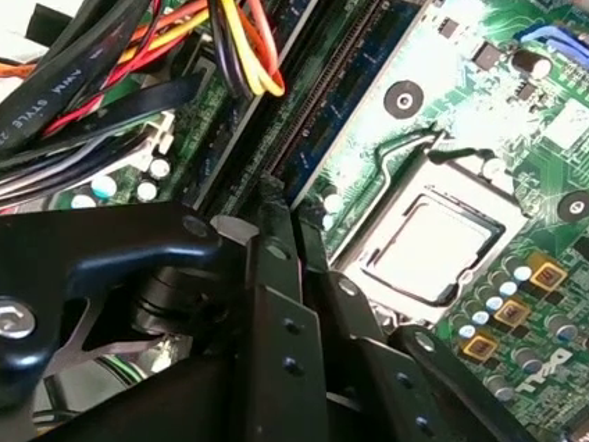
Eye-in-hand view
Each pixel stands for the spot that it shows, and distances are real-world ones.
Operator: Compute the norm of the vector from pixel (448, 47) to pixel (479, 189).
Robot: ~4.7 cm
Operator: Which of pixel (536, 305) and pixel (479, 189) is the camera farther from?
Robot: pixel (536, 305)
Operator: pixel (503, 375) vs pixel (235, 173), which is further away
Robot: pixel (503, 375)
